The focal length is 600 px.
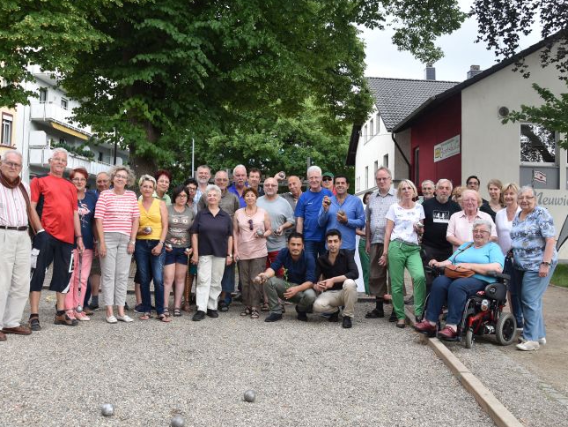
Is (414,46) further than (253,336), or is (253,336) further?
(414,46)

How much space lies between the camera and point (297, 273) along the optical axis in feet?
27.4

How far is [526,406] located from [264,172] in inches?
1495

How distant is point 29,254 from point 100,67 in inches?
346

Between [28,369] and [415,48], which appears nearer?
[28,369]

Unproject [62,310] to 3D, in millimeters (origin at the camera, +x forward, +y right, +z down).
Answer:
(7505, -2770, 1220)

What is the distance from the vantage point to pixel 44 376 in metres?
5.08

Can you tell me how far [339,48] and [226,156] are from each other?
1042 inches

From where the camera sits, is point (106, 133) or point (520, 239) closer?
point (520, 239)

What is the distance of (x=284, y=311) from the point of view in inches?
365

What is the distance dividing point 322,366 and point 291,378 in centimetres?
56

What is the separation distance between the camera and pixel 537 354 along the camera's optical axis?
679cm

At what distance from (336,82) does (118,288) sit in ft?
44.4

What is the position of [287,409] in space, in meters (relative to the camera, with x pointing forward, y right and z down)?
(4.48, 0.03, 1.46)

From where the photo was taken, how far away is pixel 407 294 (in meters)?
11.5

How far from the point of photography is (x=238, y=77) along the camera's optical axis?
1352 cm

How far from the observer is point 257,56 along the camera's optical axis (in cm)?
1424

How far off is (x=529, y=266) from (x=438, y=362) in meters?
1.79

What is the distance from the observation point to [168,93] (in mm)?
14383

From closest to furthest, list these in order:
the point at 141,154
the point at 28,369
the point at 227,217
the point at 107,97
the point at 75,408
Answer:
1. the point at 75,408
2. the point at 28,369
3. the point at 227,217
4. the point at 141,154
5. the point at 107,97

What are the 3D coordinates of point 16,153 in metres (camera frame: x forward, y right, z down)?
(6.63, -2.97, -0.67)

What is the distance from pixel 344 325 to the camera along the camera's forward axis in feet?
25.9

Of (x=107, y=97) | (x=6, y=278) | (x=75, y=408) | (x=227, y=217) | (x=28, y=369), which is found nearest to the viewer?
(x=75, y=408)
